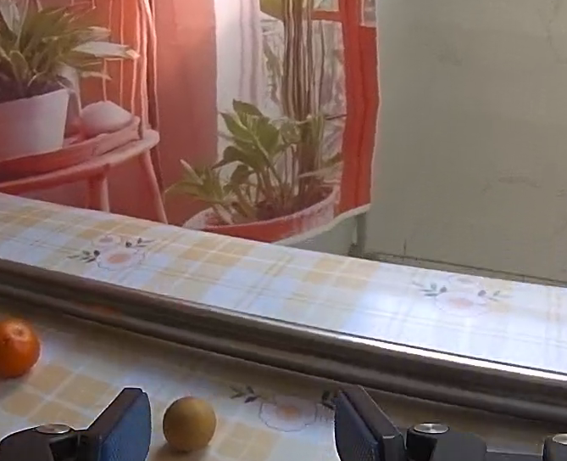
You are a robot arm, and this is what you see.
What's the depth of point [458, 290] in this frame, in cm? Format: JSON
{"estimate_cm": 45.7}

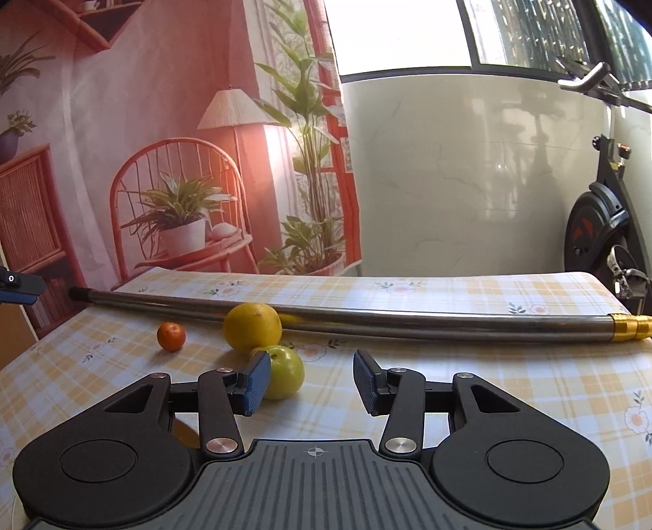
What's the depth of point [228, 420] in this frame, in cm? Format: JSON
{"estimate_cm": 7.0}

